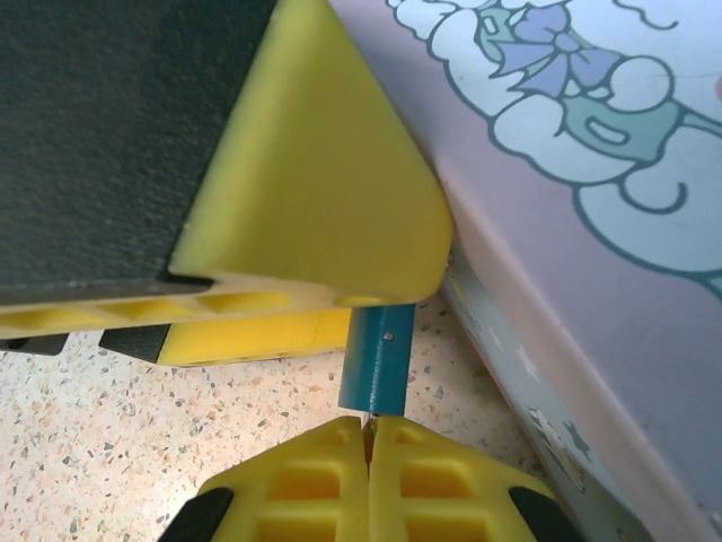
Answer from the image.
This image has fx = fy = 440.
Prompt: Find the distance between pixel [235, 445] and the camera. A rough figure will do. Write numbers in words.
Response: Fourteen centimetres

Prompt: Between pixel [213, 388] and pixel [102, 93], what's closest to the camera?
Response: Pixel [102, 93]

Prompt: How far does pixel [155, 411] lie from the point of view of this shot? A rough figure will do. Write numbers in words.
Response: Sixteen centimetres

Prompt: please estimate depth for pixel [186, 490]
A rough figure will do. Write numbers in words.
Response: Fourteen centimetres

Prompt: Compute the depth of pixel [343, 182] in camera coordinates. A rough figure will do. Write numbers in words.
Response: Five centimetres

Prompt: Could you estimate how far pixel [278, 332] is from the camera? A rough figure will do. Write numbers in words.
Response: Eleven centimetres

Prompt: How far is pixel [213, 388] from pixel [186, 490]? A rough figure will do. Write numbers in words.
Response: Three centimetres

